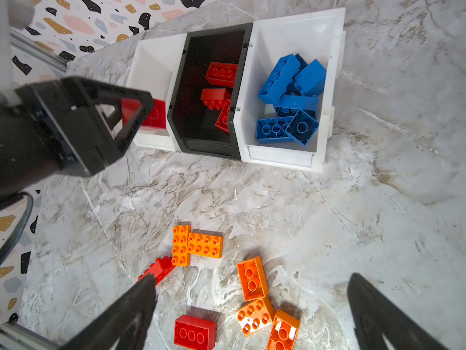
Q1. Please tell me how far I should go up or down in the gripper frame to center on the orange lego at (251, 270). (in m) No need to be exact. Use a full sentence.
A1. The up/down offset of the orange lego at (251, 270) from the tool axis, in gripper coordinates, is 0.16 m down.

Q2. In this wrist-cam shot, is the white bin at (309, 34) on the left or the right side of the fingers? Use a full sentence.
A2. Measured against the claw, the white bin at (309, 34) lies right.

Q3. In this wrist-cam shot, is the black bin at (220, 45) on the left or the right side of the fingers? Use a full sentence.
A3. Measured against the claw, the black bin at (220, 45) lies left.

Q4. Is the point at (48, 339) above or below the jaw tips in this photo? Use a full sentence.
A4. The point at (48, 339) appears below the jaw tips in the photo.

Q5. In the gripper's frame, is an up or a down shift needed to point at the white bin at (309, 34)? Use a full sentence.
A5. In the gripper's own frame, pointing straight at the white bin at (309, 34) requires the gripper to move up.

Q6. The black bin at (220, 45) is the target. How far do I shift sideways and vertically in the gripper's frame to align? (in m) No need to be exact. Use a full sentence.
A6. The alignment correction needed for the black bin at (220, 45) in the end effector's frame is 0.05 m left and 0.12 m up.

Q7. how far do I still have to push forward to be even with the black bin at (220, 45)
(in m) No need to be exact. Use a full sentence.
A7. The black bin at (220, 45) lies ahead of the gripper tips, along the gripper axis, by 0.32 m.

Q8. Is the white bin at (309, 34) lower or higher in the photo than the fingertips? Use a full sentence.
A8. The white bin at (309, 34) is higher in the photo.

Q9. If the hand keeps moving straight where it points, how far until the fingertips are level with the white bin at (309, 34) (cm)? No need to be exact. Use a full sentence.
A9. The remaining forward travel before the fingers are even with the white bin at (309, 34) is 25 cm.

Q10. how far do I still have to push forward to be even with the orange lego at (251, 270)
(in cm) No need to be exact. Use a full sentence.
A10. The orange lego at (251, 270) lies ahead of the gripper tips, along the gripper axis, by 14 cm.

